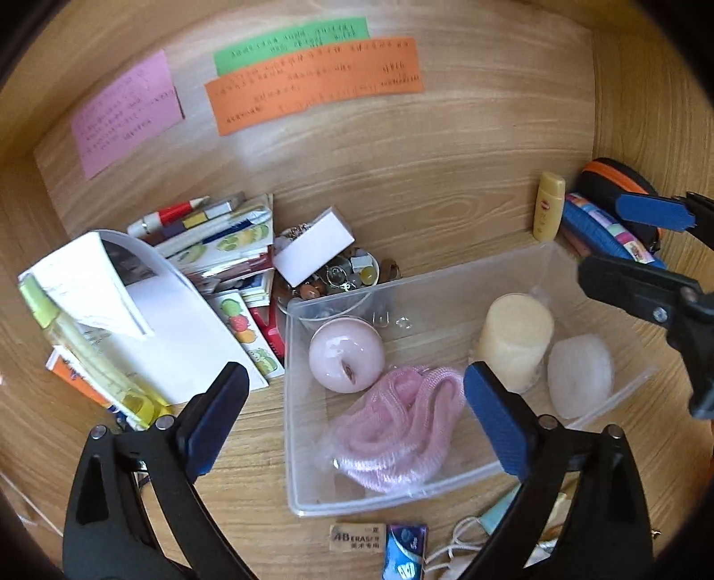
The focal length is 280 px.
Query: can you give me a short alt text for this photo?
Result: a robot's black and blue grippers over a clear bin of small items in a wooden cubby with notes stuck to the back.
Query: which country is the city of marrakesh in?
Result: morocco
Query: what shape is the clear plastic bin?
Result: a rectangular open box
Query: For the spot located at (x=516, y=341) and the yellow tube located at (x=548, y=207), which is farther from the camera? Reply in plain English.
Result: Of the two, the spot located at (x=516, y=341) and the yellow tube located at (x=548, y=207), the farther is the yellow tube.
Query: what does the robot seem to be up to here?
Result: it seems to be reaching toward a clear plastic bin to pick up or put down something.
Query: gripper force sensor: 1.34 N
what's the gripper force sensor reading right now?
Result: 1.34 N
